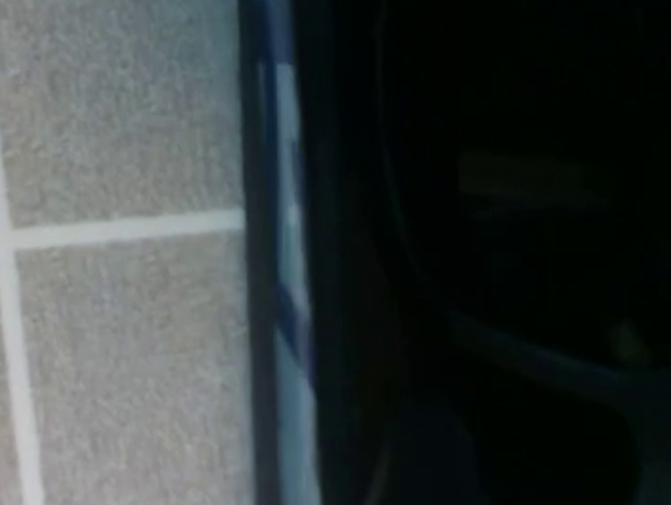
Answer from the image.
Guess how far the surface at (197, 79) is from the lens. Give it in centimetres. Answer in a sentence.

Relative to the camera, the surface at (197, 79) sits at a depth of 14.3 centimetres.

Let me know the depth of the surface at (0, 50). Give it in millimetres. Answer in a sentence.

The surface at (0, 50) has a depth from the camera of 140 millimetres.

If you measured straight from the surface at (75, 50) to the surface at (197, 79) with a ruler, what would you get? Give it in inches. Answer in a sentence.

A string stretched from the surface at (75, 50) to the surface at (197, 79) would measure 0.6 inches.

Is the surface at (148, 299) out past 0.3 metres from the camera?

No

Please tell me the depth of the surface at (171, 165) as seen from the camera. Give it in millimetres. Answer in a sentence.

Seen from the camera, the surface at (171, 165) lies at a depth of 145 millimetres.

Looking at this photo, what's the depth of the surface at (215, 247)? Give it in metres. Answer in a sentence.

The surface at (215, 247) appears at a camera distance of 0.148 metres.

